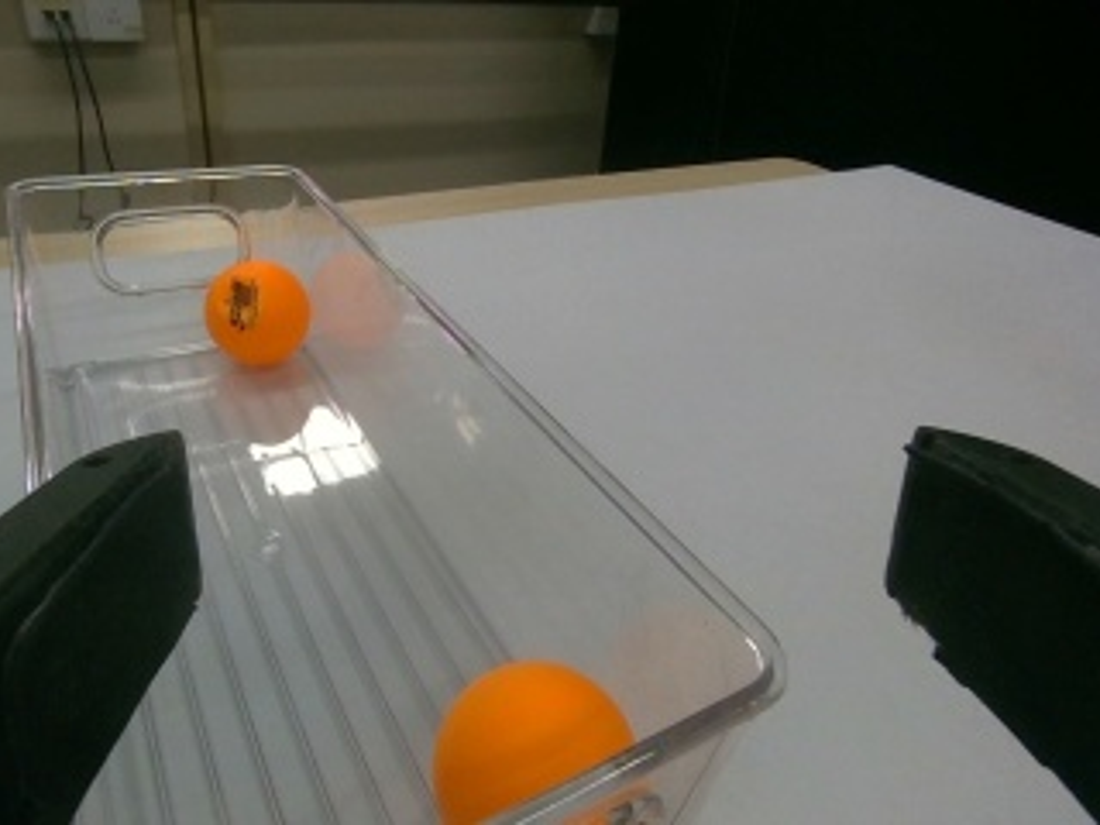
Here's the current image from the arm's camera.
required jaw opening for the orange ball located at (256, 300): 1.5 inches
